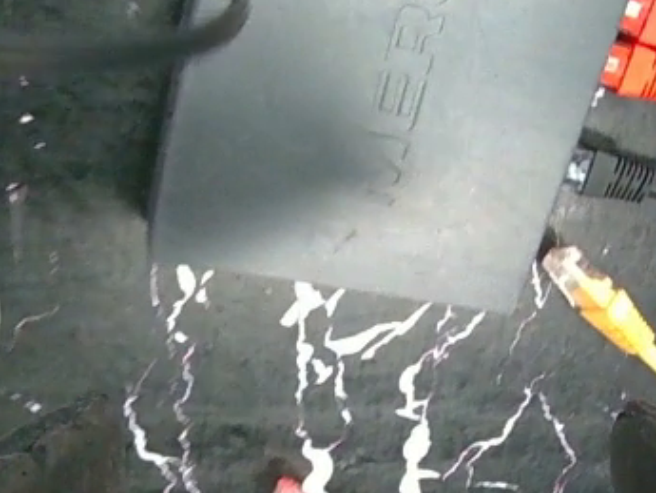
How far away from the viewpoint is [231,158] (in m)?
0.193

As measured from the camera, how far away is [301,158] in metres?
0.196

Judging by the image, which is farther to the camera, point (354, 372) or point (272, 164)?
point (354, 372)

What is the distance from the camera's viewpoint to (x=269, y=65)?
187 millimetres

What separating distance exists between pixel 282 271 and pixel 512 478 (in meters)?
0.131

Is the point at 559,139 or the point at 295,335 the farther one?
the point at 295,335

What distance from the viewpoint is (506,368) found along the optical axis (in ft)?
0.862

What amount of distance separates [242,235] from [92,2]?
0.063 metres

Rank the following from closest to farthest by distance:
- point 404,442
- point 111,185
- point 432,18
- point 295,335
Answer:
point 432,18 → point 111,185 → point 295,335 → point 404,442

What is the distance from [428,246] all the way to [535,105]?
0.044 metres

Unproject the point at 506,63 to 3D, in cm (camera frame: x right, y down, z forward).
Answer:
(4.3, -4.3, 19.7)

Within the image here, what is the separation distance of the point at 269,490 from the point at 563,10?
0.547ft

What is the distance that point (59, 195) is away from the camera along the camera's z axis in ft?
0.699

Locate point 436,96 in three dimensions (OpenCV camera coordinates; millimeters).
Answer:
(26, -35, 197)

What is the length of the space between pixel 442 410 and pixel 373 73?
120 millimetres

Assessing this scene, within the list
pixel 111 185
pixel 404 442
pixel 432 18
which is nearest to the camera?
pixel 432 18

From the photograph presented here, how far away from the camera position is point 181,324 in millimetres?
233

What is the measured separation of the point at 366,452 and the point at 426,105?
120 millimetres

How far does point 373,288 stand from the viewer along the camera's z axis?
213 millimetres

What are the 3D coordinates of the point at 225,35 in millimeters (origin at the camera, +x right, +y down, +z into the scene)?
(-22, -45, 182)

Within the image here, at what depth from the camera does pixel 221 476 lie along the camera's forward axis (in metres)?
0.255

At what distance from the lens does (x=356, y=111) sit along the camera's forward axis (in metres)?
0.195

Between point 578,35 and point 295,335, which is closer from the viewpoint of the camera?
point 578,35
